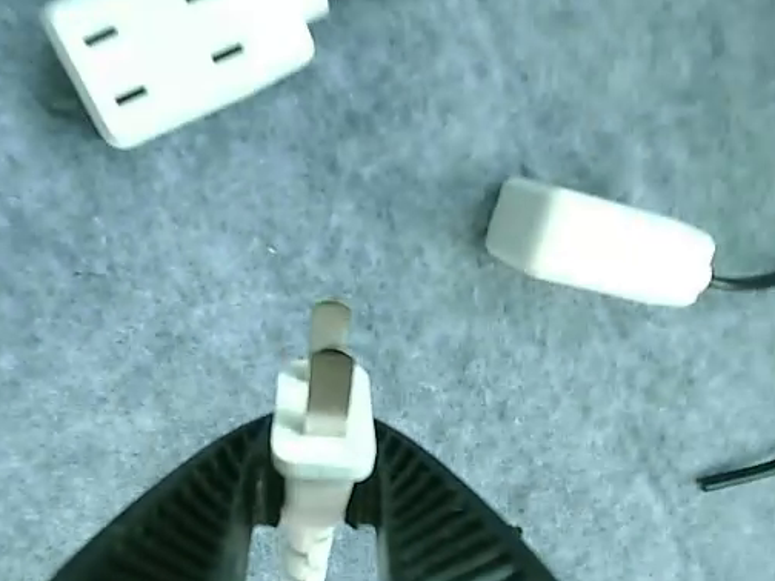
need width of the white inline block @ (600, 242)
Report lengths in cm. Answer: The physical width of the white inline block @ (600, 242) comes out to 2.1cm.
What's the distance from my viewpoint to the white inline block @ (600, 242)? Report lengths in cm. Answer: The camera sees the white inline block @ (600, 242) at a depth of 15.8cm.
what depth is the outlet socket @ (182, 37) at
Report lengths in cm. Answer: The outlet socket @ (182, 37) lies at roughly 13.5cm from the camera.
Could you estimate how far the two-prong plug @ (323, 415) is from the camera? Report lengths in cm. Answer: From where the picture was taken, the two-prong plug @ (323, 415) is about 11.2cm away.
Work out how long the white inline block @ (600, 242) is. Report lengths in cm. Answer: The estimate for the length of the white inline block @ (600, 242) is 5.4cm.
